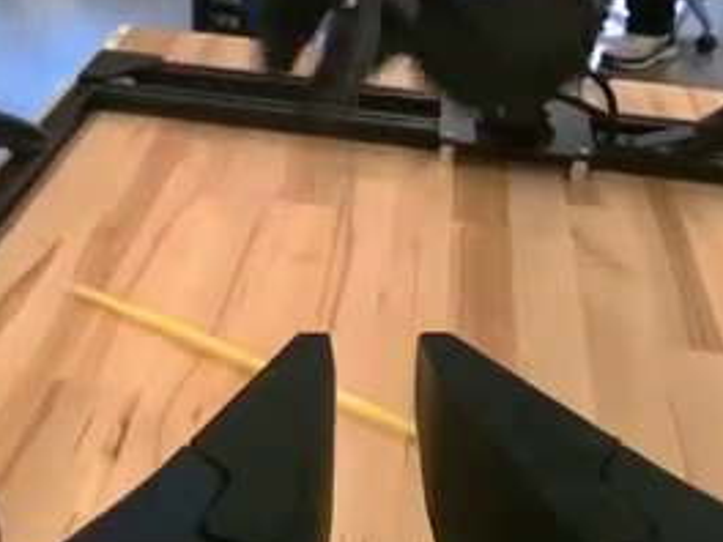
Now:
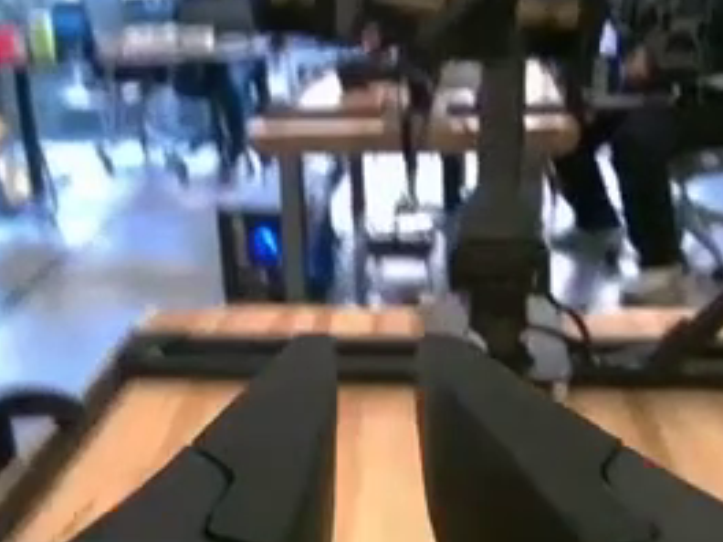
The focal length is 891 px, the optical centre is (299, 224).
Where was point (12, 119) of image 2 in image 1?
out of view
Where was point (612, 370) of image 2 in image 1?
[637, 153]
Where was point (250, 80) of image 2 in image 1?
out of view
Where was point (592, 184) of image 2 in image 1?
out of view
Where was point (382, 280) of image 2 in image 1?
hidden
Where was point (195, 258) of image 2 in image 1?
out of view
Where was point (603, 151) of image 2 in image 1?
out of view
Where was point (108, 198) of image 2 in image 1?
out of view
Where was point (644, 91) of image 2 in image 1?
out of view
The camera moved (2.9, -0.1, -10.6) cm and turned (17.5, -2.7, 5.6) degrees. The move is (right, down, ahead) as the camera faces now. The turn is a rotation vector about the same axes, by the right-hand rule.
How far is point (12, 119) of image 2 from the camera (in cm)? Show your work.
In image 1: out of view, so can't triangulate
Estimated depth ≈ 436.1 cm
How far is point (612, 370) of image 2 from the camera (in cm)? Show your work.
In image 1: (637, 153)
Lens distortion: small
Corrected for the turn = (637, 153) rotated by (-17.5, 2.7, -5.6) degrees = (697, 393)
Disparity in x = 697 - 612 = 85 px
Pixels from centre = 697 - 299 = 398 px
Depth = (focal length · move right - pixels from centre · move ahead) / disparity = (891 · 2.9 - 398 · (-10.6)) / 85 = (2583.9 - (-4218.8)) / 85 = 6802.7 / 85 = 80.0 cm
